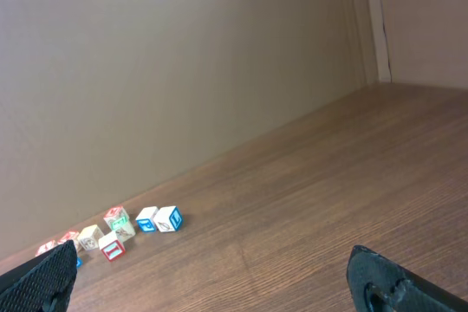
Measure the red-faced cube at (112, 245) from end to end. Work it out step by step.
True span ≈ 4.1 cm
Endpoints: (106, 234), (118, 256)
Span in the image = √((118 - 106)² + (256 - 234)²) = 25 px
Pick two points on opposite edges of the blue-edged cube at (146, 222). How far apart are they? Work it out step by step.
True span ≈ 4.1 cm
Endpoints: (145, 231), (148, 207)
Span in the image = √((148 - 145)² + (231 - 207)²) = 24 px
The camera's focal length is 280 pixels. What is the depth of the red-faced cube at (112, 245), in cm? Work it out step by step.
Distance = focal length × true span / span in the image = 280 × 4.1 / 25 = 45.9 cm
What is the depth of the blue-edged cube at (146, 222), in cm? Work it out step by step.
Distance = focal length × true span / span in the image = 280 × 4.1 / 24 = 47.8 cm
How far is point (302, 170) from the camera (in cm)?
46.7
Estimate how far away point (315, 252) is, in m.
0.315
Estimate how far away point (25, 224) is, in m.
0.605
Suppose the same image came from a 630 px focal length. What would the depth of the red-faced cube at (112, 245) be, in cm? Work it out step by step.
Distance = focal length × true span / span in the image = 630 × 4.1 / 25 = 103.3 cm
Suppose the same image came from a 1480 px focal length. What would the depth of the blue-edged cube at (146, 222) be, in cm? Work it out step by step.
Distance = focal length × true span / span in the image = 1480 × 4.1 / 24 = 252.8 cm
